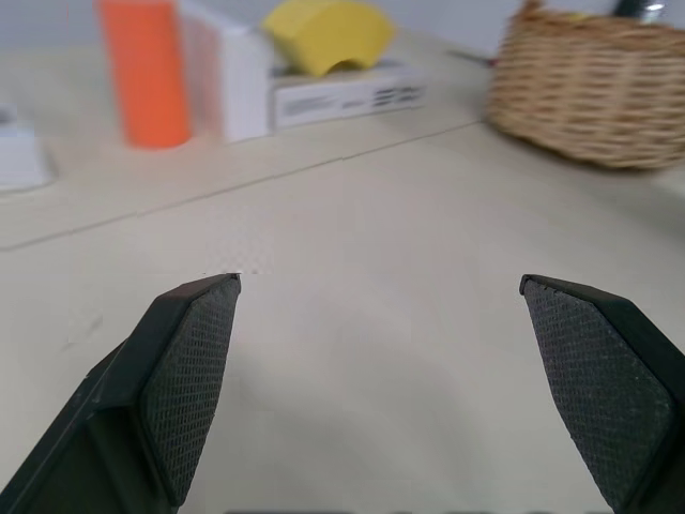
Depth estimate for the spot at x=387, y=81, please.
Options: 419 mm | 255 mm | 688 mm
419 mm
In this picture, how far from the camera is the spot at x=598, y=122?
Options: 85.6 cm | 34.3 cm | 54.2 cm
34.3 cm
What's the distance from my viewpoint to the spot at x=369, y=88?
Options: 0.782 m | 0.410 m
0.410 m
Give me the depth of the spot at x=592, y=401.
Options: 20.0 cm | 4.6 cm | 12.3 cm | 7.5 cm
7.5 cm
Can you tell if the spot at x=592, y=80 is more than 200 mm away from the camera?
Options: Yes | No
Yes
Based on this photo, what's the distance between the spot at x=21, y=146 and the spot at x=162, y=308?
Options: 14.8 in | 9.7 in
9.7 in
